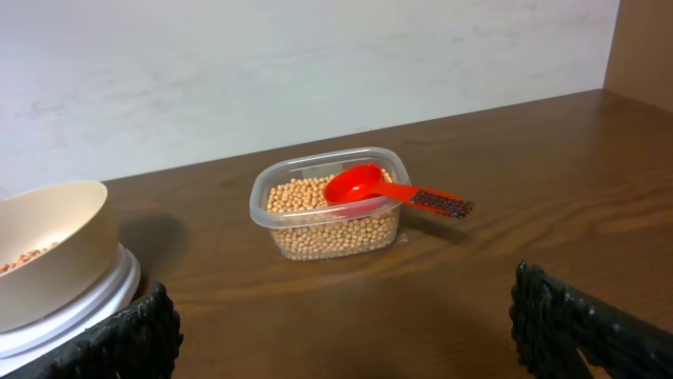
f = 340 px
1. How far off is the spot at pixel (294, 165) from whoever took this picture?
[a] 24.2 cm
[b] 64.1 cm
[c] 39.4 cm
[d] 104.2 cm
[c] 39.4 cm
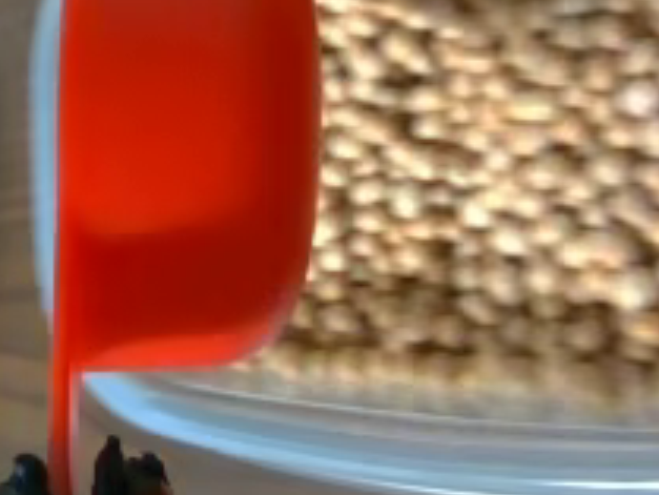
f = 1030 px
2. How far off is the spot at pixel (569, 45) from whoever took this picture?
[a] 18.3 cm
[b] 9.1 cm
[a] 18.3 cm
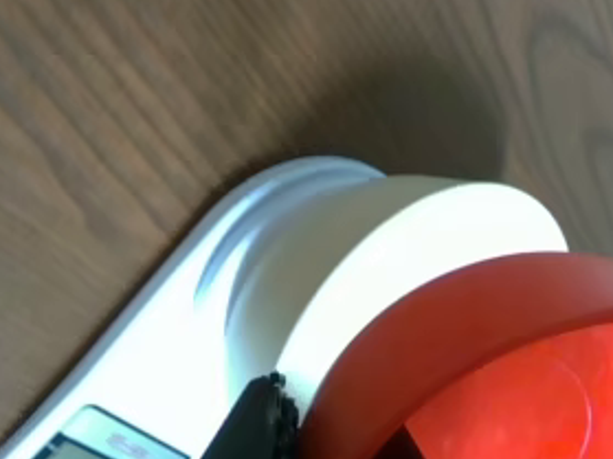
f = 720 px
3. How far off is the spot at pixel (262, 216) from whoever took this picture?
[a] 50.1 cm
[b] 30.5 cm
[b] 30.5 cm
